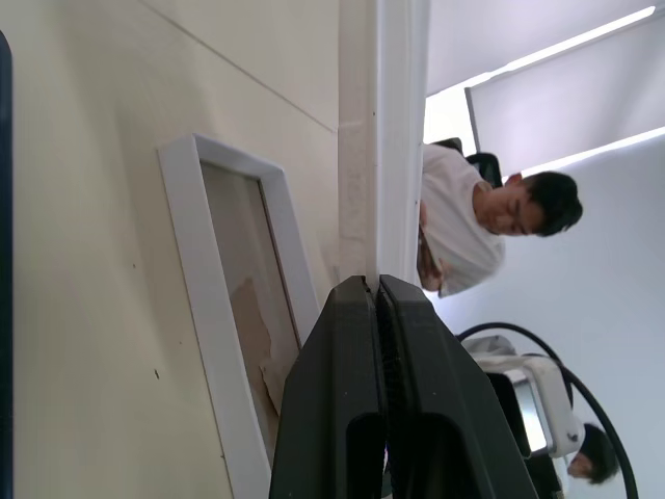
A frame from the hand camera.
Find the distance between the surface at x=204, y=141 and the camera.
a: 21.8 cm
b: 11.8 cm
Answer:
a: 21.8 cm
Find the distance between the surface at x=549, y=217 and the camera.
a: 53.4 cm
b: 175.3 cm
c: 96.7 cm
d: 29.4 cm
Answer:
c: 96.7 cm
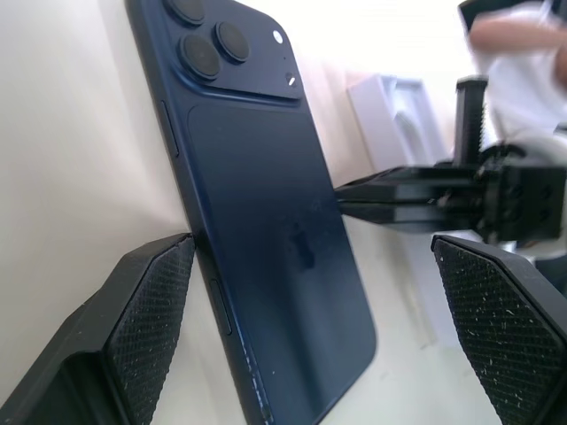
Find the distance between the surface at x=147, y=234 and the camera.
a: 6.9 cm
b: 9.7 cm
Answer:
b: 9.7 cm
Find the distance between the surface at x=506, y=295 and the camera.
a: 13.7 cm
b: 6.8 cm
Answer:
b: 6.8 cm
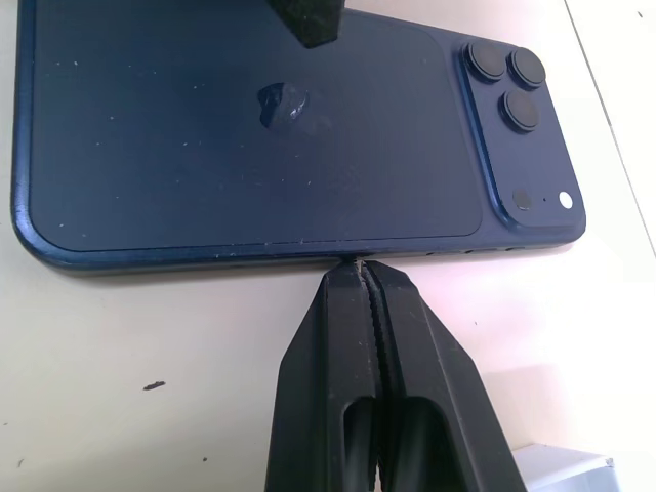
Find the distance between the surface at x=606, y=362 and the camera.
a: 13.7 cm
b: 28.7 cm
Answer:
a: 13.7 cm
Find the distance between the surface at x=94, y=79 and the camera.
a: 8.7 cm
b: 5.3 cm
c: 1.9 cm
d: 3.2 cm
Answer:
a: 8.7 cm
